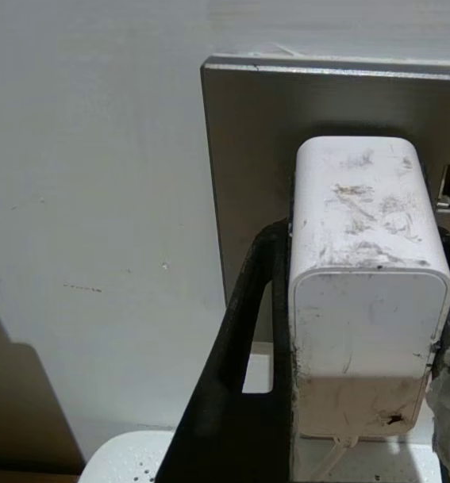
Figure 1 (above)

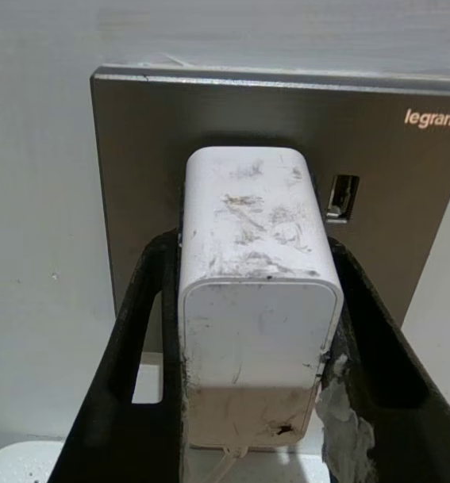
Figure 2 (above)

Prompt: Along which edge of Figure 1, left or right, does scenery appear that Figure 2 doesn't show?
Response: Left.

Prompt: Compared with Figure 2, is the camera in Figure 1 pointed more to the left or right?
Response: Left.

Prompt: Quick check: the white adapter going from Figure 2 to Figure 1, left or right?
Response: Right.

